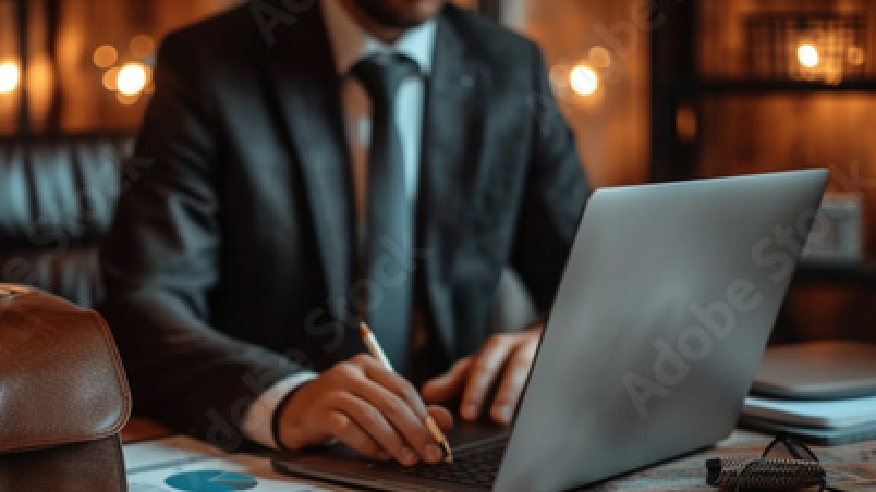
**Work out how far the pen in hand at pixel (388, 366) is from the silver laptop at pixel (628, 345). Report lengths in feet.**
0.8 feet

